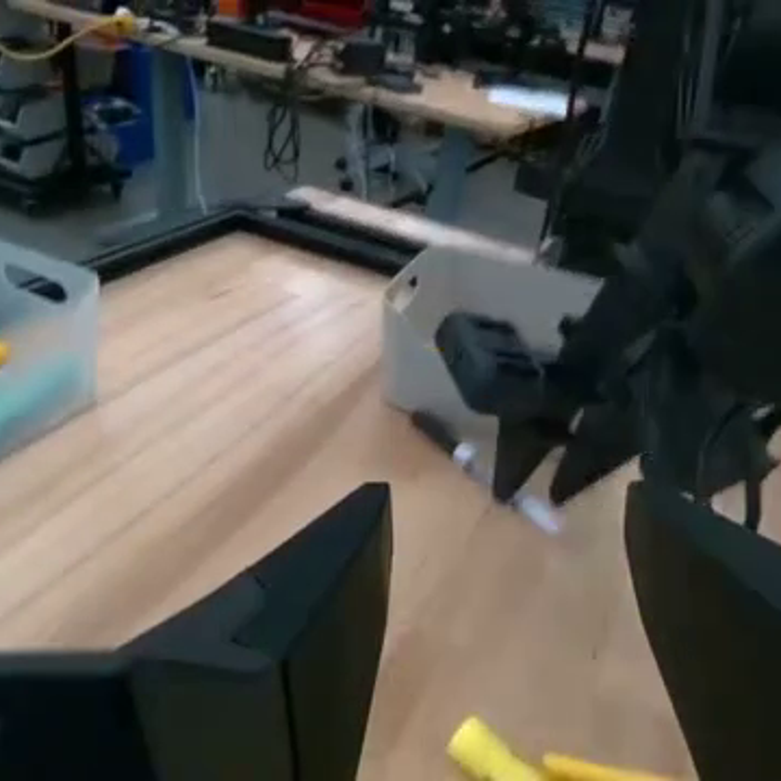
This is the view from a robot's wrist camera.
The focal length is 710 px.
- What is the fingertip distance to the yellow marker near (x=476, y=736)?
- 21.7cm.
